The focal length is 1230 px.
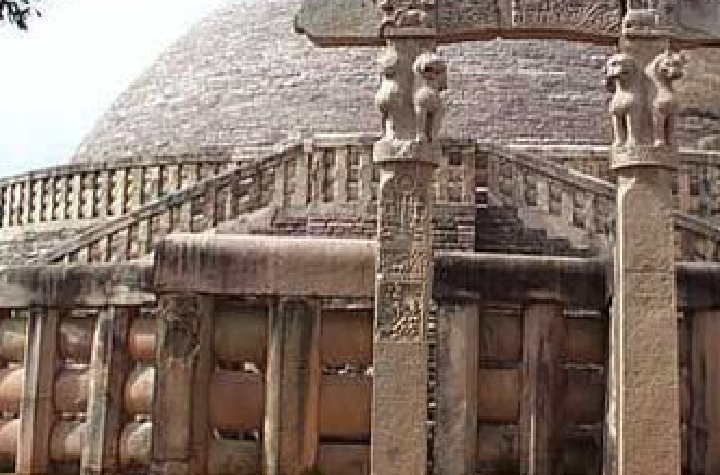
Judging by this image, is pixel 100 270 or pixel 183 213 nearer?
pixel 100 270

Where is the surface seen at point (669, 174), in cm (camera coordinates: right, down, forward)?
(204, -41, 799)

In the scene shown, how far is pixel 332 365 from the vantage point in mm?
8768

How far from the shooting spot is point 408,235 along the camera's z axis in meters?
8.11

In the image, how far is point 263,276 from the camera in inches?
333

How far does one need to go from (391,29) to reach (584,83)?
16295 mm

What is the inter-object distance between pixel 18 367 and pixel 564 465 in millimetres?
4718

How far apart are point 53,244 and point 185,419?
13.3 meters

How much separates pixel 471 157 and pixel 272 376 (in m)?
7.26

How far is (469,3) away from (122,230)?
9.25m

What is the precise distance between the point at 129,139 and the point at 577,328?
18733 millimetres

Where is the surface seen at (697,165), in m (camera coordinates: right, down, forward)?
(5.41, -1.15, 19.36)

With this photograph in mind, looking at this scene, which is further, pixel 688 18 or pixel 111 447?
pixel 111 447

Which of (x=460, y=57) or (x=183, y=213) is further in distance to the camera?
(x=460, y=57)

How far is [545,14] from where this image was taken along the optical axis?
8.37 metres

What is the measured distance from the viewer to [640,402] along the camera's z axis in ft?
25.5

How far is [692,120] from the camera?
77.4ft

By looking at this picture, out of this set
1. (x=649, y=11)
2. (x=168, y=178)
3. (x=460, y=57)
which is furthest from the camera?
(x=460, y=57)

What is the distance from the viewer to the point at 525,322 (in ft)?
28.7

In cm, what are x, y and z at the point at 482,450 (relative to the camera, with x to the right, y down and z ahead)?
(87, 150, 869)

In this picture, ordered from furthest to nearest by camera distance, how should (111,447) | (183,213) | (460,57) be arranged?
(460,57), (183,213), (111,447)

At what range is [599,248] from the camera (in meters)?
14.4

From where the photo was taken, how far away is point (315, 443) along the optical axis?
8.36 m
